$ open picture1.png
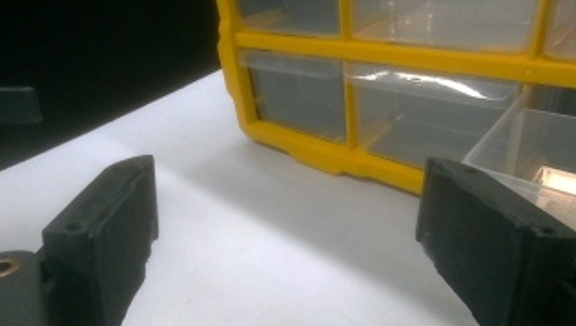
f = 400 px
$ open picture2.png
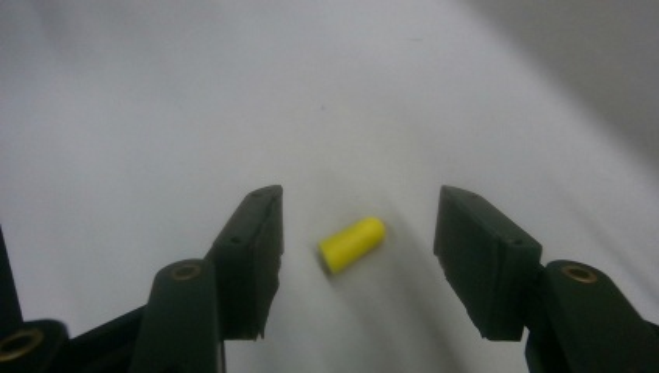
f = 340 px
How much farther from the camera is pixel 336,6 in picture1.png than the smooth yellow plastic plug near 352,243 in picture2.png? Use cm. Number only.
17.4

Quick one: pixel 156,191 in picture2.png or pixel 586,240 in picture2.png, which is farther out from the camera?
pixel 156,191 in picture2.png

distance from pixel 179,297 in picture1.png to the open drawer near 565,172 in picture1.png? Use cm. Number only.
24.0

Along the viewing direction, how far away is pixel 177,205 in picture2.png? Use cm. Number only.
13.9

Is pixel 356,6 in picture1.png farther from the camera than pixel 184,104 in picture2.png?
yes

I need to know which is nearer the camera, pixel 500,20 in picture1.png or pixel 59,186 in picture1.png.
pixel 500,20 in picture1.png

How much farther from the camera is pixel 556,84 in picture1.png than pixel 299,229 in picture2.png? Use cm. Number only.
8.7

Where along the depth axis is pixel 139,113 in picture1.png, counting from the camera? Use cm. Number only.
54.0

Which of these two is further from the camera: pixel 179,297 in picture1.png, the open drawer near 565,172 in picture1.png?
pixel 179,297 in picture1.png

